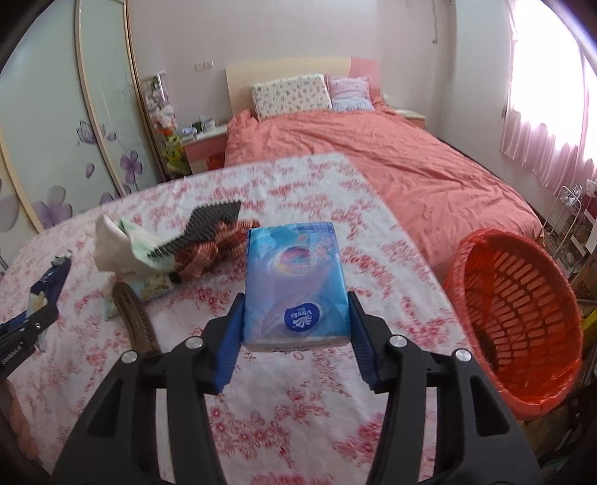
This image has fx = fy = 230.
Between the spot at x=276, y=53 and the spot at x=224, y=206, the more distant from the lens is the spot at x=276, y=53.
The spot at x=287, y=241 has a depth from the camera of 126 mm.
By my estimate, the spot at x=177, y=96 is 1627 mm from the camera.
The distance between the lens and the spot at x=358, y=159 is 1024 mm.
Looking through the camera, the spot at x=431, y=137 is about 1311 mm away.
